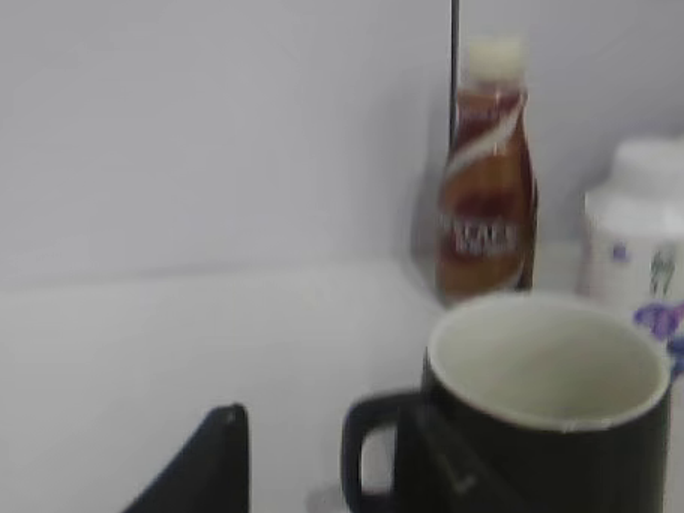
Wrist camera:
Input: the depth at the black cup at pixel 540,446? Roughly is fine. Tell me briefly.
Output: 230 mm, roughly.
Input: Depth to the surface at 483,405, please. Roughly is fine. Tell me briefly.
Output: Approximately 238 mm.
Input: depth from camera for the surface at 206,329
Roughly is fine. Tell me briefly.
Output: 440 mm.
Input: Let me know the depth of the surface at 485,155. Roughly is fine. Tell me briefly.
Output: About 406 mm from the camera.
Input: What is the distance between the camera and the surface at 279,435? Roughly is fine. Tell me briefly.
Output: Close to 350 mm.
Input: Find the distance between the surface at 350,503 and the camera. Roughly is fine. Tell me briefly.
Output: Roughly 274 mm.
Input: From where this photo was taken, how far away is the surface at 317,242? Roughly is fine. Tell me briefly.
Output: The surface at 317,242 sits about 505 mm away.
